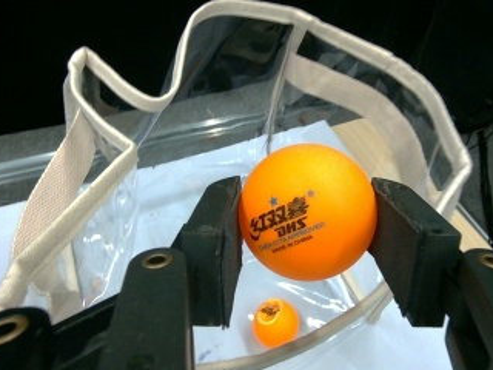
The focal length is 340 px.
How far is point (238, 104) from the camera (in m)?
0.348
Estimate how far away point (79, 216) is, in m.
0.137
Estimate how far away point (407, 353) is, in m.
0.306
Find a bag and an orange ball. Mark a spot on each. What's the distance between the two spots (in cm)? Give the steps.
Bag: at (279, 82), depth ≈ 29.4 cm
Orange ball: at (275, 327), depth ≈ 27.3 cm
Offset in the image plane ≈ 20.7 cm
Depth offset = 29.4 − 27.3 = 2.1 cm
Total distance = √(offset in the image plane² + depth offset²) = √(20.7² + 2.1²) = 20.8 cm
